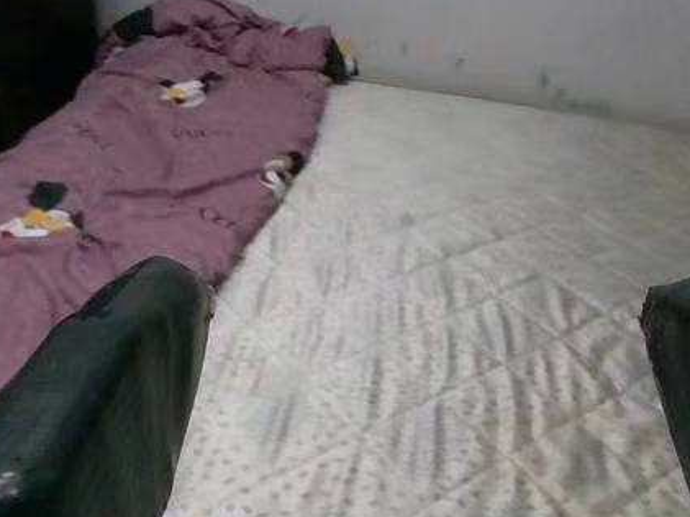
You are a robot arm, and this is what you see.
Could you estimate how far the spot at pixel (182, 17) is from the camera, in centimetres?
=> About 138.1 centimetres.
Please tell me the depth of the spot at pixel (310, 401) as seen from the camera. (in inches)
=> Maybe 25.8 inches.
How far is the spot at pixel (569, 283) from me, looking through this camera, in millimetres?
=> Estimated at 862 millimetres.
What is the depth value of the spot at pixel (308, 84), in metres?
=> 1.289 metres, roughly.
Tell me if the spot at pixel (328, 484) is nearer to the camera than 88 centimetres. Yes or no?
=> yes
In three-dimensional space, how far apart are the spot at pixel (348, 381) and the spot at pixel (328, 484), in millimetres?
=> roughly 128 millimetres
